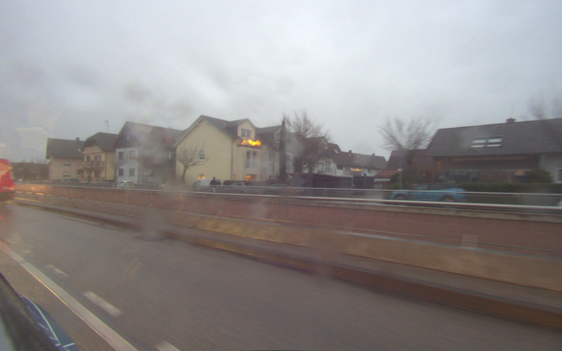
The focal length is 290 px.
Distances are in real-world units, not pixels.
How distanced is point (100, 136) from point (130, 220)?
5324cm

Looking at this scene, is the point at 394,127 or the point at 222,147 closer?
the point at 394,127

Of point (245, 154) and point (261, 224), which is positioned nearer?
point (261, 224)

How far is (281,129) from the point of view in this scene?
35337 mm

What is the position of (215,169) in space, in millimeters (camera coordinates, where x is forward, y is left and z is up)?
(35387, 7441, 610)

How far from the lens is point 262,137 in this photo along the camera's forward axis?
32.7 meters

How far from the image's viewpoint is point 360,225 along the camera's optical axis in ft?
46.7

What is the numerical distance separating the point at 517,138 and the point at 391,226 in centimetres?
2384

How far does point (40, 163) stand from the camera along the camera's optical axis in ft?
142

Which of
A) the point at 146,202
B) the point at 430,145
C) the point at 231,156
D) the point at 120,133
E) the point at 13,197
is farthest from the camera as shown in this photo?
the point at 120,133

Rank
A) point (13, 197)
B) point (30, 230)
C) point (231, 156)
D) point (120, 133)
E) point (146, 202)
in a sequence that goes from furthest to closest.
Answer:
point (120, 133) → point (231, 156) → point (13, 197) → point (146, 202) → point (30, 230)

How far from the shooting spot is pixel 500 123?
31870 millimetres

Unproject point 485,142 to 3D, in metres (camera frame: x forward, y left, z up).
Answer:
(28.94, -20.66, 3.06)

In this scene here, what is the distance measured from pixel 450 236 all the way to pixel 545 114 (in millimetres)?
5790

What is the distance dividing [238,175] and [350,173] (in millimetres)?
33832

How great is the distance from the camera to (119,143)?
49.0 m

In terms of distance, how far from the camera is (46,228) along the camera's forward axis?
9.52m

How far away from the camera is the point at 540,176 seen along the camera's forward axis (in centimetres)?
2393

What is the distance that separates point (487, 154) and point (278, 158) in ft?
73.9

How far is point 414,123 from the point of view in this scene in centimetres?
1449

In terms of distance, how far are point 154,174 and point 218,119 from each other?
736 inches

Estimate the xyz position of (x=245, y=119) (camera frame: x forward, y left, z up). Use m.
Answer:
(36.24, 3.87, 6.61)

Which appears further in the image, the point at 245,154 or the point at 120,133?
the point at 120,133
